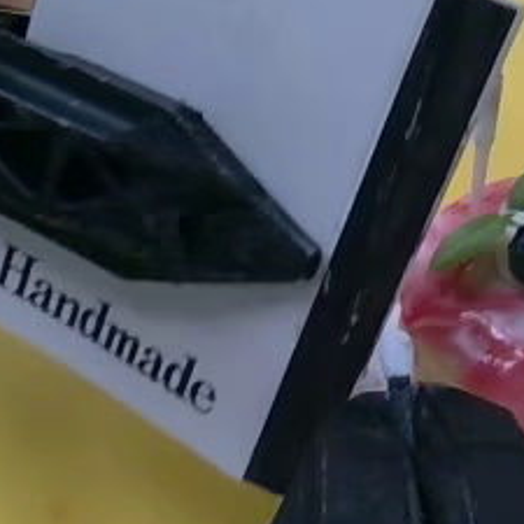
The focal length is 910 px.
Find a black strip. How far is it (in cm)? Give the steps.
Pixel: (464, 29)
Endpoints: (345, 228), (412, 255)
Size in pixels = √((412 − 345)² + (255 − 228)²) = 72 px
Physical size ≈ 1.0 cm
Distance = focal length × physical size ÷ size in pixels = 910 × 1.0 ÷ 72 = 12.6 cm
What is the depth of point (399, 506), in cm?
7.2
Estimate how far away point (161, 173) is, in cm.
12.9
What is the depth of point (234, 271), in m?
0.13
